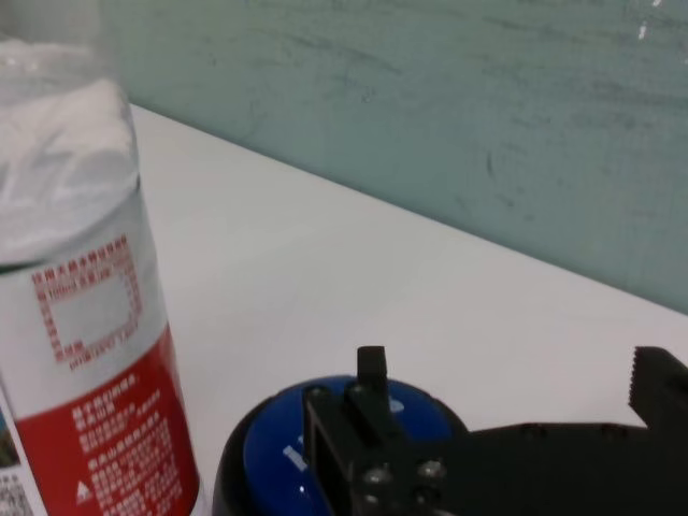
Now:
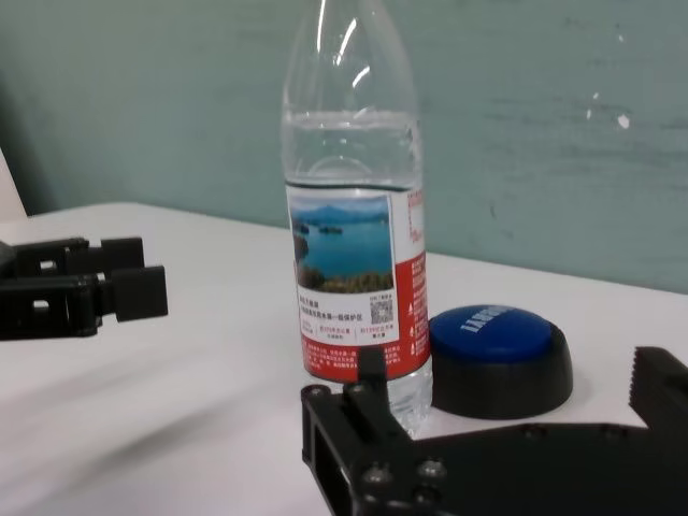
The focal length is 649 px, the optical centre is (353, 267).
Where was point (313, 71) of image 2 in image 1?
out of view
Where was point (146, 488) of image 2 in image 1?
out of view
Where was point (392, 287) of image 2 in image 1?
[17, 463]
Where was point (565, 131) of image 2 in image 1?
[604, 57]
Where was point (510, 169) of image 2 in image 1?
[518, 108]
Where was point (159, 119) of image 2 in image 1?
out of view
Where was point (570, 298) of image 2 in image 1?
[569, 328]
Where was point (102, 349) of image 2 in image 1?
out of view
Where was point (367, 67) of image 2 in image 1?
out of view
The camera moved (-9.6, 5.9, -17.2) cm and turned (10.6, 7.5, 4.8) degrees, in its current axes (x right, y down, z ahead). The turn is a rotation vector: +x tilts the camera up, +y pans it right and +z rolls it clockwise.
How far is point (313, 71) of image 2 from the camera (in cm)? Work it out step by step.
Same point in image 1: out of view, so can't triangulate
Depth by eye ~ 26.9 cm
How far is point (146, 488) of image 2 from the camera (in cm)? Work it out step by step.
Same point in image 1: out of view, so can't triangulate
Depth by eye ~ 29.2 cm
